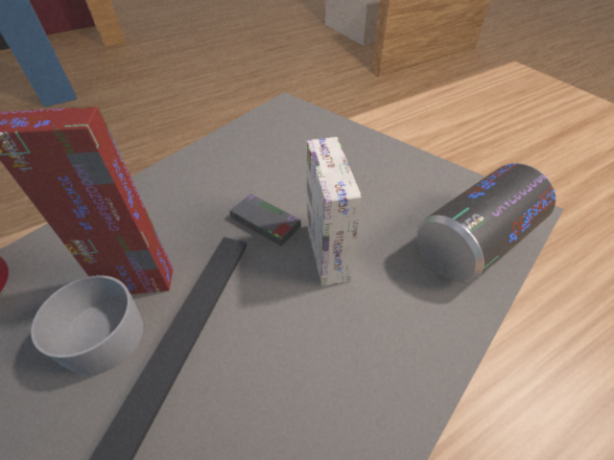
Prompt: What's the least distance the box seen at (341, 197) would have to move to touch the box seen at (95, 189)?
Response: 134 millimetres.

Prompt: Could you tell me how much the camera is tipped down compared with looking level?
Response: 47°.

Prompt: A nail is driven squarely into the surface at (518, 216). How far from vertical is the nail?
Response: 44°.

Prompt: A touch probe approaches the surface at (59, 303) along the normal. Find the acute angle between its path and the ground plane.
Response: 3°.

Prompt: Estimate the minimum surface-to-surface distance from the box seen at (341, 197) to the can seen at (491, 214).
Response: 65 millimetres.

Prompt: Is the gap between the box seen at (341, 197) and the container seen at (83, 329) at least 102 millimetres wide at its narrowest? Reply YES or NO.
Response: YES.

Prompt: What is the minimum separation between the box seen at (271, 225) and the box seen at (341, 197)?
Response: 6 millimetres.

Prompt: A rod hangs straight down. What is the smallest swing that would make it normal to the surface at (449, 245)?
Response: 90°.

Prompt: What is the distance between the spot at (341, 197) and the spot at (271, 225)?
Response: 127 millimetres.

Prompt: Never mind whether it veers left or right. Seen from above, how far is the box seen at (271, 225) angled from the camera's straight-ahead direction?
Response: 53°.

